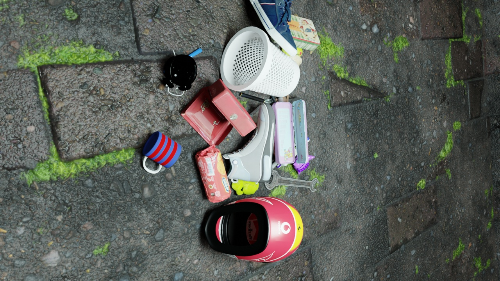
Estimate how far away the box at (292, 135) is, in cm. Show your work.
Opposite edges: (293, 99), (297, 163)
Actual size: about 21.5 cm
Size in the image = sqrt((297 - 293)^2 + (163 - 99)^2) = 64 px
Focal length: about 360 px
Distance from the camera = focal length * actual size / size in the image = 360 * 21.5 / 64 = 120.9 cm
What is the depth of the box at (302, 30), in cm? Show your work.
Opposite edges: (297, 15), (310, 50)
Actual size: about 13.1 cm
Size in the image = sqrt((310 - 297)^2 + (50 - 15)^2) = 37 px
Distance from the camera = focal length * actual size / size in the image = 360 * 13.1 / 37 = 127.5 cm
